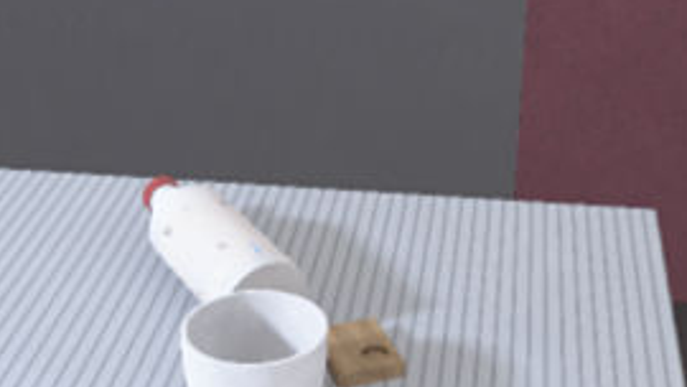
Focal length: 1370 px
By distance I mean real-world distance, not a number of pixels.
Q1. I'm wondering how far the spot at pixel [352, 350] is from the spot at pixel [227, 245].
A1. 4 inches

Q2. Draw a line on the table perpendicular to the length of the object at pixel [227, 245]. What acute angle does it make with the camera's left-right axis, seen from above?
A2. 29°

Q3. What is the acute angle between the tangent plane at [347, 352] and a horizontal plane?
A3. 0°

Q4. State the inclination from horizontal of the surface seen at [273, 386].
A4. 87°

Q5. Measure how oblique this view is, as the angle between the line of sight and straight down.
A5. 64°

